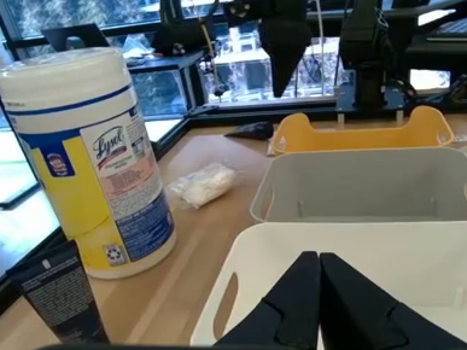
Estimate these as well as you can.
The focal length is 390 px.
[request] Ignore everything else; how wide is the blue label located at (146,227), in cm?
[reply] 6 centimetres.
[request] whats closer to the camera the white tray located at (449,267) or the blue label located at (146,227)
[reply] The white tray.
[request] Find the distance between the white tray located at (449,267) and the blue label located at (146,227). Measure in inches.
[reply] 11 inches.
